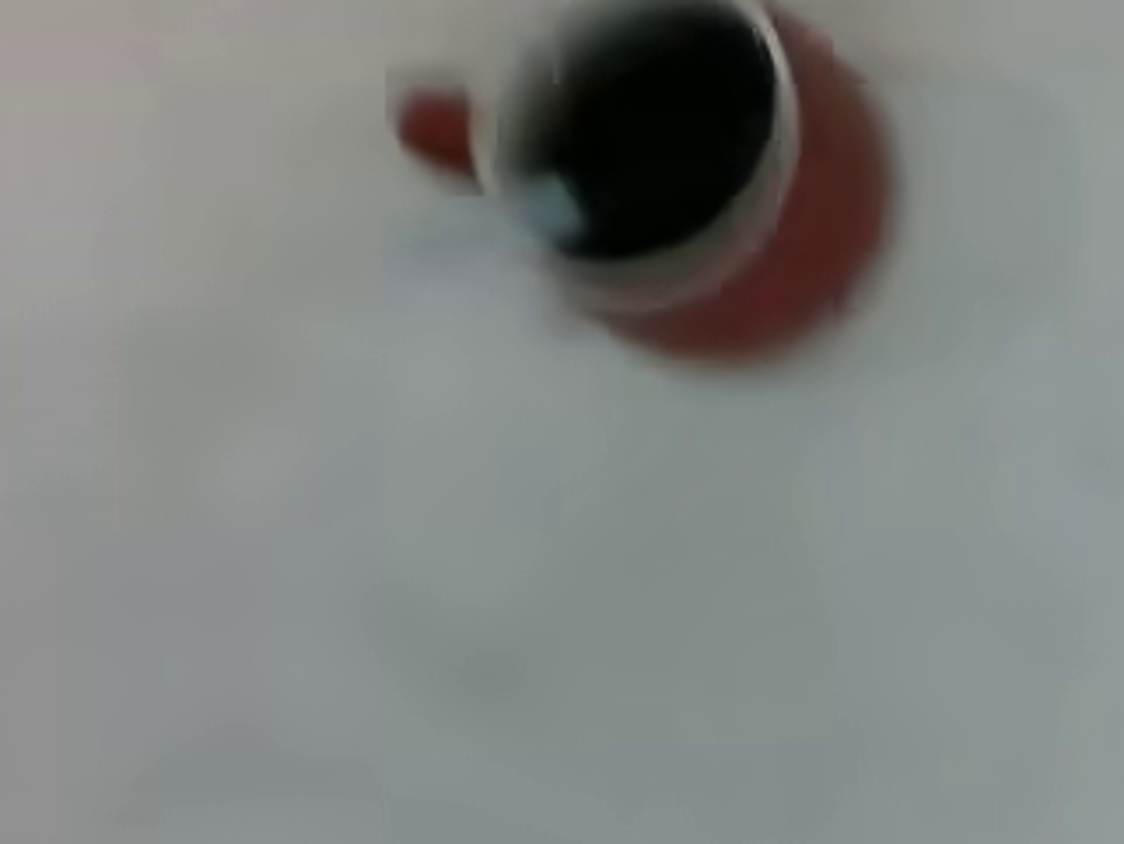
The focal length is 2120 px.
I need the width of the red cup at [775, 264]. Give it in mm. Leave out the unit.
108
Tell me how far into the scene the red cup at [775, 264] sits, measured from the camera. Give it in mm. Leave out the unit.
533
